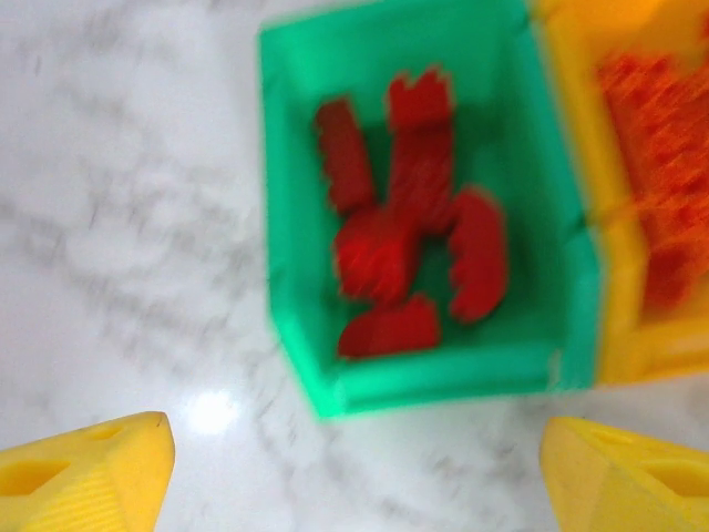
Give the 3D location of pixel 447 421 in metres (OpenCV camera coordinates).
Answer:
(0.046, 0.075, 0.216)

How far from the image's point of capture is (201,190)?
0.928 ft

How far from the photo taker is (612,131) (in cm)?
19.6

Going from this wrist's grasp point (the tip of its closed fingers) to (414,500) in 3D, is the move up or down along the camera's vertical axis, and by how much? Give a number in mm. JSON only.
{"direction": "down", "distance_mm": 76}

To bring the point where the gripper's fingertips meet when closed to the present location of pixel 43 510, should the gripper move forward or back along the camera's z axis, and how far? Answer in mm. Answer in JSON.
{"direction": "back", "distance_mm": 36}

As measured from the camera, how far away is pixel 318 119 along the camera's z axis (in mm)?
237

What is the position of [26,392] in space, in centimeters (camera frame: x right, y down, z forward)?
(-20.7, 7.8, 27.2)

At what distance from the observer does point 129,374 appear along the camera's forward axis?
0.260 meters

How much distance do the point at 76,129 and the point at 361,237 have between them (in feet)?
0.855

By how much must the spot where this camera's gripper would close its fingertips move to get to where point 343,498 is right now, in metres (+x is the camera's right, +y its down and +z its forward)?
(-0.006, 0.078, 0.124)

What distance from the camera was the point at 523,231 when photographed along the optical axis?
0.663ft

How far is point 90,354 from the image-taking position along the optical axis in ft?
0.883

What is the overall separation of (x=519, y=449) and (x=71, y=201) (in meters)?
0.323

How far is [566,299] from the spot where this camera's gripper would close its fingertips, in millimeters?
103

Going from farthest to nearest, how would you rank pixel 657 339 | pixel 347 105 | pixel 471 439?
pixel 347 105 → pixel 471 439 → pixel 657 339

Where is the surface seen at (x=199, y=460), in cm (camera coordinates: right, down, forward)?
(-8.4, 10.4, 23.7)

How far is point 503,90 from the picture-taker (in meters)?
0.202

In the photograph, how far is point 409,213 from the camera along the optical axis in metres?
0.218

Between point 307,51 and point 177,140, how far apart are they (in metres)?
0.135

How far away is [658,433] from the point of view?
195 millimetres

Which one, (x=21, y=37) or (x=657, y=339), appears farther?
(x=21, y=37)

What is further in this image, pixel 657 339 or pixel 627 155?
pixel 627 155

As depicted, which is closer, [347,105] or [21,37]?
[347,105]

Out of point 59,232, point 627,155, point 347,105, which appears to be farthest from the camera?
point 59,232

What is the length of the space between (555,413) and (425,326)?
7.8 centimetres

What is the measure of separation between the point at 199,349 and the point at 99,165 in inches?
6.31

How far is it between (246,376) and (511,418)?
0.141 m
